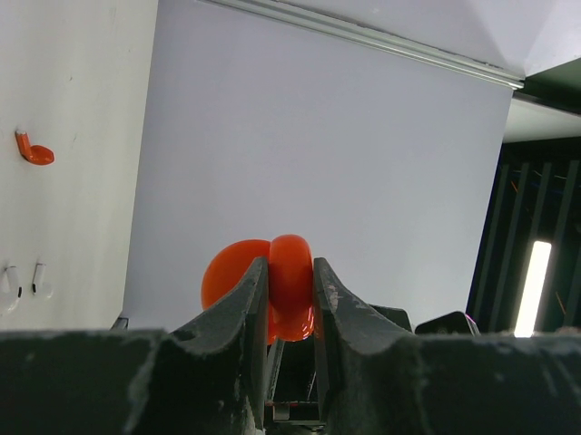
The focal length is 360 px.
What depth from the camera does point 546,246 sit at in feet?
6.716

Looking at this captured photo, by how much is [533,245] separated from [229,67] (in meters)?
2.132

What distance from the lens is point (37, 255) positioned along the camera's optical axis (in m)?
0.294

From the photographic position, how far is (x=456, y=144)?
92.9cm

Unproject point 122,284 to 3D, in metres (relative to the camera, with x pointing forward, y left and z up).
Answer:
(0.690, 0.342, -0.132)

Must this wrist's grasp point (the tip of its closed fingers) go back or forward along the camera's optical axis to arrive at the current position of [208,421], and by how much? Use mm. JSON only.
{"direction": "back", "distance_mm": 112}

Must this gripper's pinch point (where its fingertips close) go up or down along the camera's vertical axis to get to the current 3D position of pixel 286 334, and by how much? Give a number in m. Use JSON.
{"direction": "down", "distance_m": 0.025}

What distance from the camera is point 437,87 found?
2.927 feet

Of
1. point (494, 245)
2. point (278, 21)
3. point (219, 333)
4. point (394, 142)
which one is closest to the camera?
point (219, 333)

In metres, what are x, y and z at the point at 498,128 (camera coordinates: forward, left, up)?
(0.954, -0.550, 0.241)

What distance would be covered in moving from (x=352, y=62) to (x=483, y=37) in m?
0.291

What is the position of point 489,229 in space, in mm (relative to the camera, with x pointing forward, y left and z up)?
(2415, -1328, -89)

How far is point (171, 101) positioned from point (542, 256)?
7.281ft

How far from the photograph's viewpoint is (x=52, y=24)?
26.5cm

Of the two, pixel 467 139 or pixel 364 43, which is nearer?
pixel 364 43

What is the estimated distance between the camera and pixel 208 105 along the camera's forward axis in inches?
30.59

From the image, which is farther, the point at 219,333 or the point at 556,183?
the point at 556,183

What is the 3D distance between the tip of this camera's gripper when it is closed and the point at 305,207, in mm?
711

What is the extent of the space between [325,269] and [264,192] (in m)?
0.714

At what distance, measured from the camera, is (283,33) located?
794 mm

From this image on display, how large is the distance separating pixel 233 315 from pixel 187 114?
2.489ft

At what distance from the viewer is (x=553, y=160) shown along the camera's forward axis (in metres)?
2.122

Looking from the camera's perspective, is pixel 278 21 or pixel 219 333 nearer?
pixel 219 333

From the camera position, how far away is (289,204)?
84.8 centimetres

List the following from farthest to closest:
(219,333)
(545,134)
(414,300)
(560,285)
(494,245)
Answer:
(494,245) → (560,285) → (545,134) → (414,300) → (219,333)

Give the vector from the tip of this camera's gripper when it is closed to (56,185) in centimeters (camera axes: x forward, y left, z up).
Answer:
(16.5, 21.2, 4.7)

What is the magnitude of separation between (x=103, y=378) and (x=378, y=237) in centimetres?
91.2
